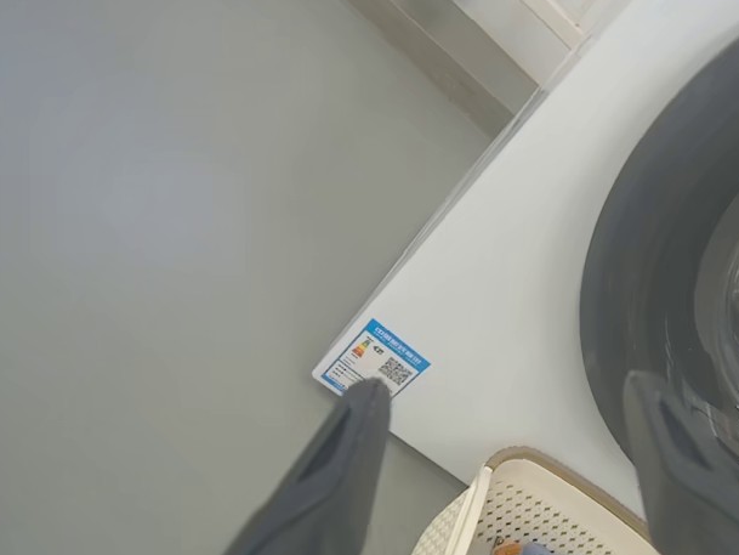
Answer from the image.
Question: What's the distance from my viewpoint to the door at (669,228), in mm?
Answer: 339 millimeters

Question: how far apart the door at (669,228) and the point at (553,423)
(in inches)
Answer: 9.2 inches

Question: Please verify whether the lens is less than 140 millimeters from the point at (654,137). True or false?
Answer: false

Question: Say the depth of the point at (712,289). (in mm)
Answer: 359 millimeters

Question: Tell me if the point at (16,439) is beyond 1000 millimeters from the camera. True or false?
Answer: false

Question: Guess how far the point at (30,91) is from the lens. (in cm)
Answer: 66.3 centimeters

